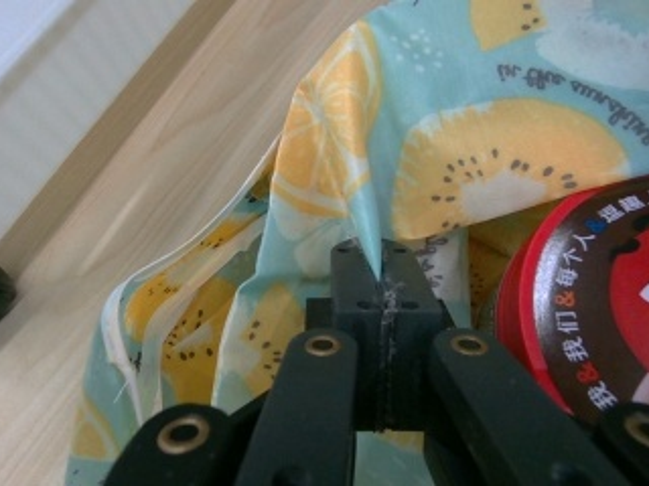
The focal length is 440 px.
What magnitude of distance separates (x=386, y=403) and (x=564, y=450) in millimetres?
33

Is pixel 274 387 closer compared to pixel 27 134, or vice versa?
pixel 274 387

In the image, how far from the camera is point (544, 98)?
0.264ft

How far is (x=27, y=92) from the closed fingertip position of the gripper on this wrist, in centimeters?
11.2

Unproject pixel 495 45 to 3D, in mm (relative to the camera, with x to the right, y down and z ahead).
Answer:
(33, -38, 84)

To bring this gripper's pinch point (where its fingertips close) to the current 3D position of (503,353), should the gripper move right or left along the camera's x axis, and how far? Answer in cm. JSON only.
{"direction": "right", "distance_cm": 1.8}

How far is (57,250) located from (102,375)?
2.64 inches

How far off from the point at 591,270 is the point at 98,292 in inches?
6.55

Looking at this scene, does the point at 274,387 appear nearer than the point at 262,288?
Yes

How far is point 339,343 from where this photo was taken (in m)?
0.067

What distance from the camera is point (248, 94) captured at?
0.207 m

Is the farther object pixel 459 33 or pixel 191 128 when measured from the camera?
pixel 191 128

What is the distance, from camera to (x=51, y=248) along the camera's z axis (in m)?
0.184

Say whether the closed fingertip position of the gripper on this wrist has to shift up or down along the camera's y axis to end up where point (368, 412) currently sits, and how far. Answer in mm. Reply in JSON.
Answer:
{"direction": "down", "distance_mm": 22}

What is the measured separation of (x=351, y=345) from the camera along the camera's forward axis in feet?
0.218

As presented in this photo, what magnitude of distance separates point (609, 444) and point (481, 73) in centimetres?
6.6

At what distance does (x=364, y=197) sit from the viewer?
0.086m

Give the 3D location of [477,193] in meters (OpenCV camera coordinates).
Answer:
(0.030, -0.010, 0.085)

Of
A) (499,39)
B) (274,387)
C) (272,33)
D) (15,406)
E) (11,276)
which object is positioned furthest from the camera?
(272,33)

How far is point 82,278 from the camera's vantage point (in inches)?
6.94

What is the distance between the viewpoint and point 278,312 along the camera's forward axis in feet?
0.321

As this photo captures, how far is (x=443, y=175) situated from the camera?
87 millimetres

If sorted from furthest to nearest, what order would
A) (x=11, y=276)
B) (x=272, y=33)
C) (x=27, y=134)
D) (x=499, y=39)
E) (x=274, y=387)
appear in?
(x=272, y=33) > (x=11, y=276) > (x=27, y=134) > (x=499, y=39) > (x=274, y=387)

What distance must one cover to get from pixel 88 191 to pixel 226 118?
0.068 m

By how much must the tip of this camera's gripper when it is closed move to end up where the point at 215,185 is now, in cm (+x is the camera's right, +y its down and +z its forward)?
(-5.8, -3.2, 7.4)

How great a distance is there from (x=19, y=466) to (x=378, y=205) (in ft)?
0.499

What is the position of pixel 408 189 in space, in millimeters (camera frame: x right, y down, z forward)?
(17, -11, 91)
